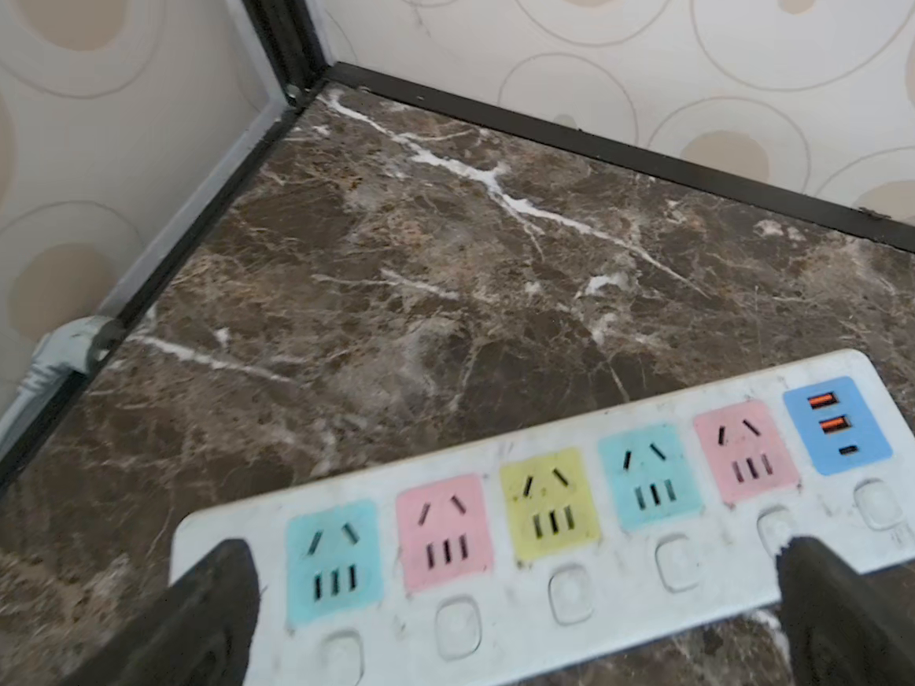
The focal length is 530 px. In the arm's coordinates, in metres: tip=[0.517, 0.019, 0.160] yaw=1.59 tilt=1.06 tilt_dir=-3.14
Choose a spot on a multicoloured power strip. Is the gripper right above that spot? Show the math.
Multicoloured power strip: at (568, 517)
Where the gripper would land: (503, 618)
Gap right in the picture ≈ 0.025 m
Gap up in the picture ≈ 0.032 m
Picture right, in the arm's axes = (cos(yaw), sin(yaw)) = (cos(1.59), sin(1.59)) = (-0.019, 1.000)
Picture up, in the arm's axes = (-sin(yaw), cos(yaw)) = (-1.000, -0.019)
Move = gap right * picture right + gap up * picture up = 0.025 * (-0.019, 1.000) + 0.032 * (-1.000, -0.019) = (-0.032, 0.024) m
New position = tip + move = (0.517, 0.019) + (-0.032, 0.024) = (0.485, 0.043) m
Distance to move = sqrt((-0.032)^2 + 0.024^2) = 0.040 m
Lined up (within 0.02 m)? 0.040 >= 0.02, so no
